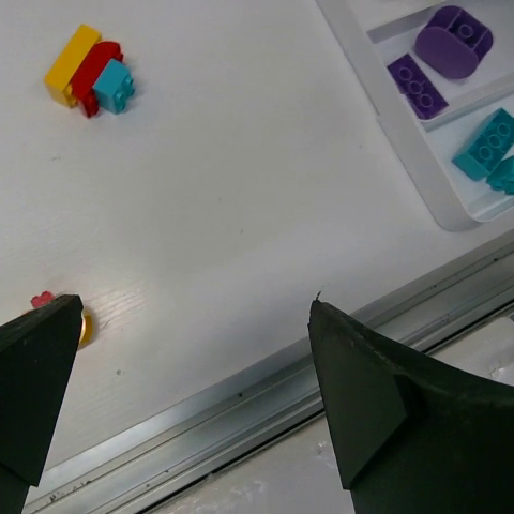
[request] In the unaltered camera image, is the yellow brick at column 87, row 36 to the right or left of the gripper?
[reply] Left.
[request] If the teal brick at column 480, row 155 and the yellow brick at column 87, row 36 swapped places, on which side of the teal brick at column 480, row 155 would the yellow brick at column 87, row 36 then be in the image, left or right?
[reply] Right.
[request] In the picture, is moving to the purple brick at column 427, row 102 from the centre a move towards or away from the left edge?
[reply] Away from.
[request] To push the purple brick at column 427, row 102 out of the shot without it ever being centred, should the camera turn right or left?
[reply] Left.
